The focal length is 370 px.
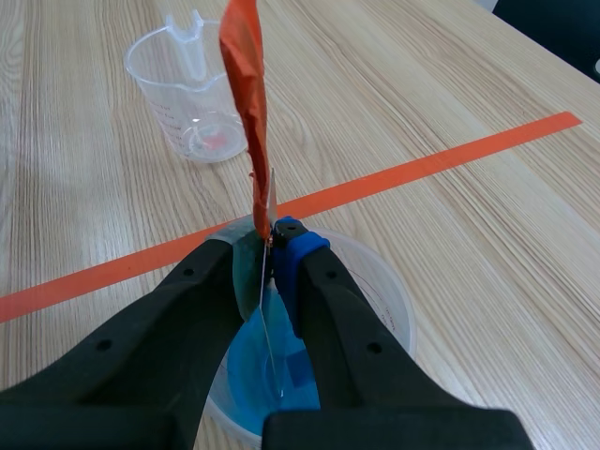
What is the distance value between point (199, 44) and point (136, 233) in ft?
0.545

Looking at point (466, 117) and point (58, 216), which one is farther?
point (466, 117)

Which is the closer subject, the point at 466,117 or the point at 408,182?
the point at 408,182

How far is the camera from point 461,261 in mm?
261

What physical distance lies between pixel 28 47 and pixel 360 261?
48.1 centimetres

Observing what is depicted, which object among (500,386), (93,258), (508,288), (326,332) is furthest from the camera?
(93,258)

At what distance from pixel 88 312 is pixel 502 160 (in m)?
0.344

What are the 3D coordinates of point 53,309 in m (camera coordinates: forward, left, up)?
(0.246, 0.172, -0.059)

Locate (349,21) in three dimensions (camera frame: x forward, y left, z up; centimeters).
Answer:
(45.8, -5.4, 25.5)

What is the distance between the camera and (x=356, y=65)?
402 mm

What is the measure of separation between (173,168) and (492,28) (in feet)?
1.344

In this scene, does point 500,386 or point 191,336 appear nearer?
point 191,336

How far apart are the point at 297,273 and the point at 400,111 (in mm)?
297

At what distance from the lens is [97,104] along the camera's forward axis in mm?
373

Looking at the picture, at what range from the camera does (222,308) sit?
0.099 metres

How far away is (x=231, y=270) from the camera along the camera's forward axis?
10.1cm

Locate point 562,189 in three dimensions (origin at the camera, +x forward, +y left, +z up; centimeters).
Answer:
(29.5, -20.9, 2.7)

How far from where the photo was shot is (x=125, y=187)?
1.007ft

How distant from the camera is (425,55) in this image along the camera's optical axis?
0.410 m

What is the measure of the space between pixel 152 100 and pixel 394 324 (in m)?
0.227

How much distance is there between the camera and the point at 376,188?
0.985 ft

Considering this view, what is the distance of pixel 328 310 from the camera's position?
0.255 feet

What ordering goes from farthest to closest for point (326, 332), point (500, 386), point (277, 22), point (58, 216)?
point (277, 22) > point (58, 216) > point (500, 386) > point (326, 332)
